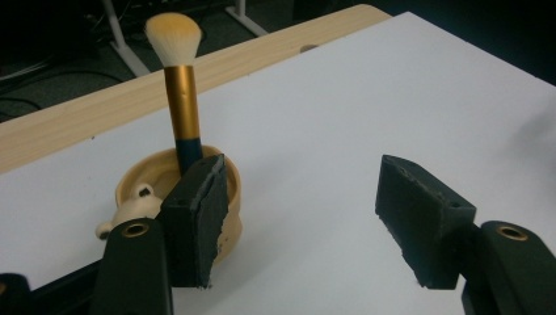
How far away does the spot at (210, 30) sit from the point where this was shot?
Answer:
167.5 cm
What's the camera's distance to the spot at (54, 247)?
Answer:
22.3 cm
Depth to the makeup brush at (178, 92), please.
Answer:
17.3 cm
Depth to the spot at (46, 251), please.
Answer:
22.0 cm
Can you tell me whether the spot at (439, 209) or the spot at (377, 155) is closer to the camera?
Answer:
The spot at (439, 209)
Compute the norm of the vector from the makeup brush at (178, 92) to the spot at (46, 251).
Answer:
17.2 cm
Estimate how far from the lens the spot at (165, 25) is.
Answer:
16.3 cm
